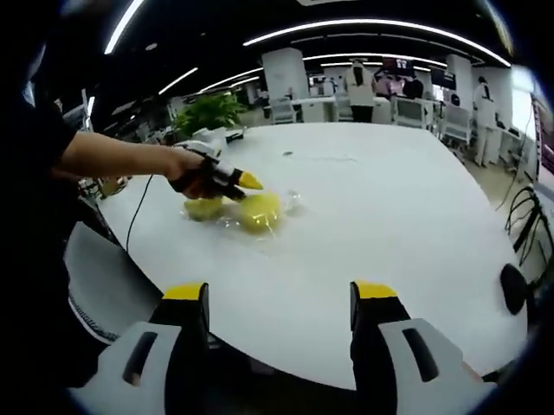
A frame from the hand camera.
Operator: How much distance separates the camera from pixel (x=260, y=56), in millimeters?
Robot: Looks like 4285mm.
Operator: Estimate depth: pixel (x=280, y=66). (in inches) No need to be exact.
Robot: 174in from the camera.
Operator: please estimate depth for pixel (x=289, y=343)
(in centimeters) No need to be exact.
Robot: Its depth is about 17cm.
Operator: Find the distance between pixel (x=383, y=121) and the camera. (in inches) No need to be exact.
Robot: It's 95in away.
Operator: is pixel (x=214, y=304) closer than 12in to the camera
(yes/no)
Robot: Yes
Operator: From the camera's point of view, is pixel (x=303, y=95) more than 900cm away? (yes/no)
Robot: No
